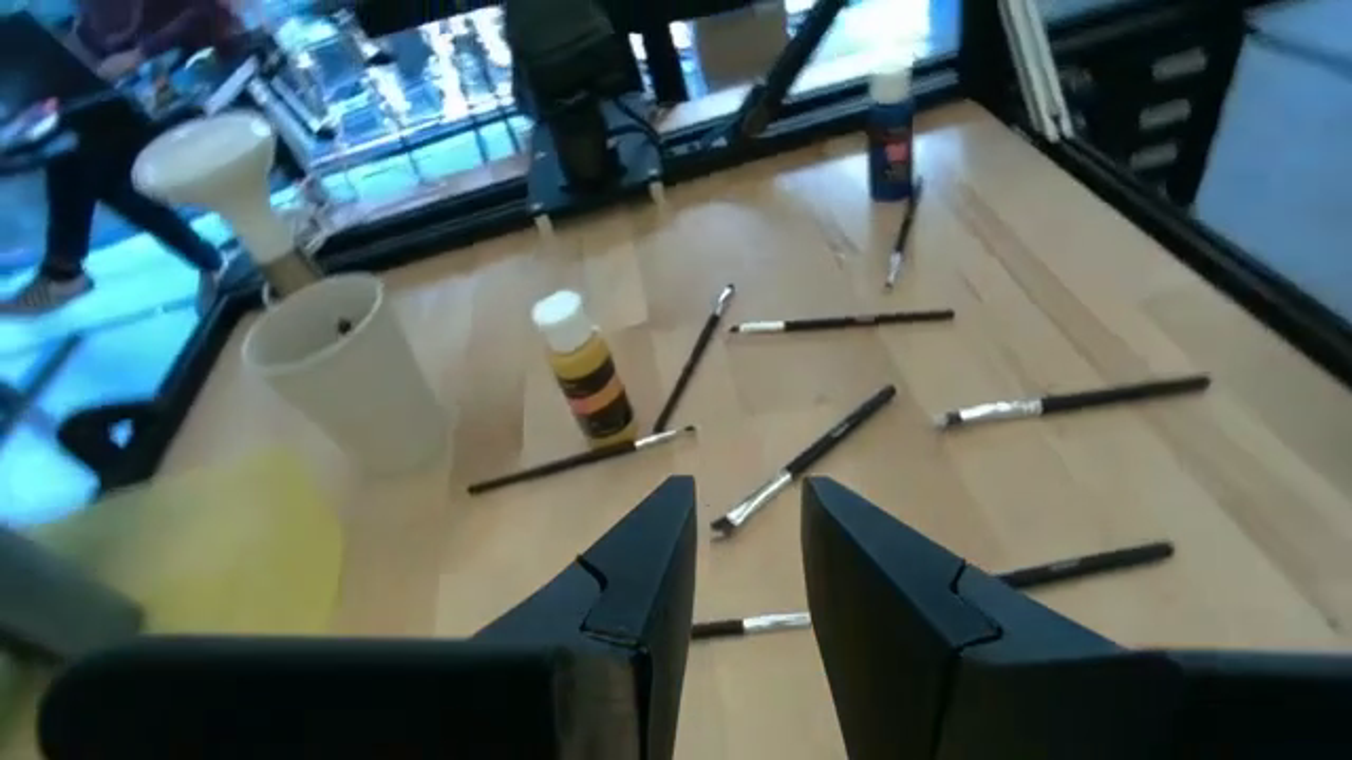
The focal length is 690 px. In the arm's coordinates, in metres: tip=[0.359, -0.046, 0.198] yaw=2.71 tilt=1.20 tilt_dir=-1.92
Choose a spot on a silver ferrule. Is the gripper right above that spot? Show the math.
Silver ferrule: at (786, 621)
Where the gripper would land: below the image
Error right in the image: about -0.010 m
Error up in the image: about 0.092 m
Image right, in the arm's axes = (cos(yaw), sin(yaw)) = (cos(2.71), sin(2.71)) = (-0.908, 0.418)
Image up, in the arm's axes = (-sin(yaw), cos(yaw)) = (-0.418, -0.908)
Move = error right * image right + error up * image up = -0.010 * (-0.908, 0.418) + 0.092 * (-0.418, -0.908) = (-0.029, -0.088) m
New position = tip + move = (0.359, -0.046) + (-0.029, -0.088) = (0.330, -0.134) m
Distance to move = sqrt((-0.029)^2 + (-0.088)^2) = 0.093 m
Lined up (within 0.02 m)? 0.093 >= 0.02, so no
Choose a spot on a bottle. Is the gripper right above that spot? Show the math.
Bottle: at (579, 351)
Where the gripper would land: below the image
Error right in the image: about -0.095 m
Error up in the image: about 0.218 m
Image right, in the arm's axes = (cos(yaw), sin(yaw)) = (cos(2.71), sin(2.71)) = (-0.908, 0.418)
Image up, in the arm's axes = (-sin(yaw), cos(yaw)) = (-0.418, -0.908)
Move = error right * image right + error up * image up = -0.095 * (-0.908, 0.418) + 0.218 * (-0.418, -0.908) = (-0.005, -0.238) m
New position = tip + move = (0.359, -0.046) + (-0.005, -0.238) = (0.354, -0.284) m
Distance to move = sqrt((-0.005)^2 + (-0.238)^2) = 0.238 m
Lined up (within 0.02 m)? 0.238 >= 0.02, so no
